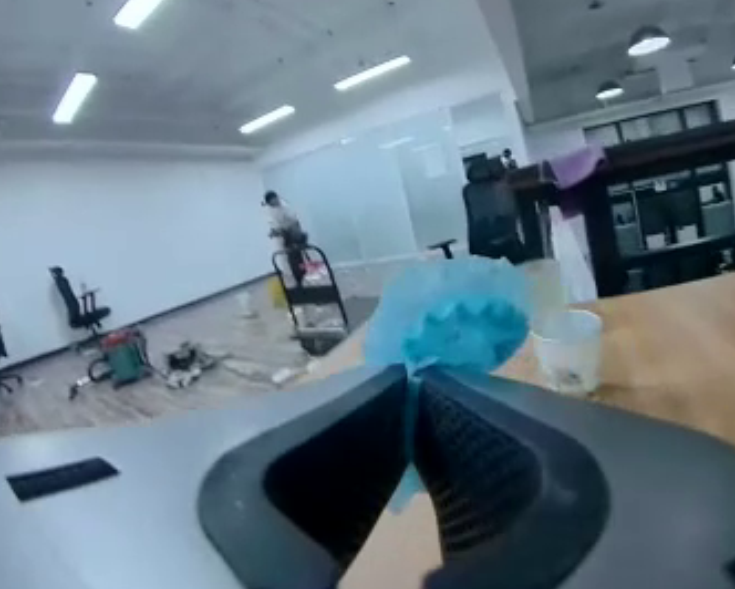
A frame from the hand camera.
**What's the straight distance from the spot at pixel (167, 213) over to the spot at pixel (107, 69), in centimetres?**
~252.1 cm

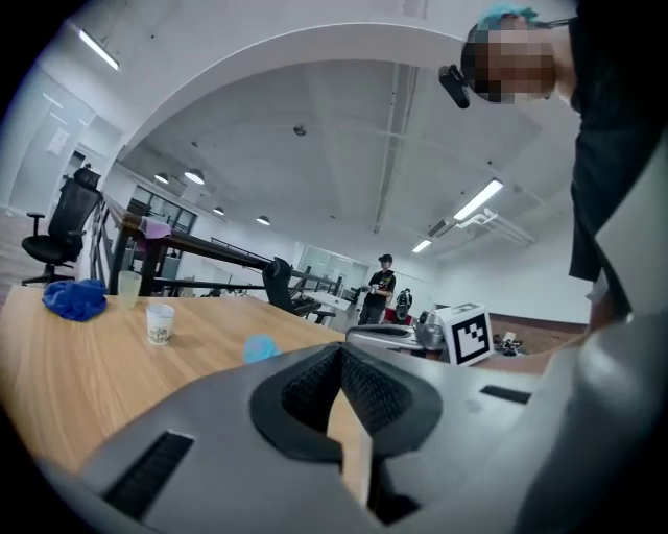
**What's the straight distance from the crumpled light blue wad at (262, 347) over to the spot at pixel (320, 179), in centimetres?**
~411.8 cm

